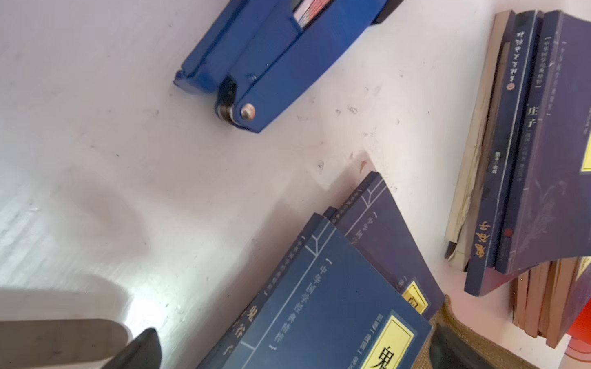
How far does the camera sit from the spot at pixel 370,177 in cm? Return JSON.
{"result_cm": 16.6}

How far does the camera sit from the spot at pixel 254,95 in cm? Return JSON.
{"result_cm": 10.6}

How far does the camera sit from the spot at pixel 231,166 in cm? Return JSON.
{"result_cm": 13.4}

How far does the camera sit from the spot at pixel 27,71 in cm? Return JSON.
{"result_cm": 9.0}

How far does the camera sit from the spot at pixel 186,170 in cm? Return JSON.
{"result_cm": 12.3}

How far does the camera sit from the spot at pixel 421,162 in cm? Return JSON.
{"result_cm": 21.4}

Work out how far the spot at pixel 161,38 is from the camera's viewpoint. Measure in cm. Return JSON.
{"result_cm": 10.8}

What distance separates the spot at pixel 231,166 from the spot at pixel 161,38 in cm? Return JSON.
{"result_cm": 5.7}

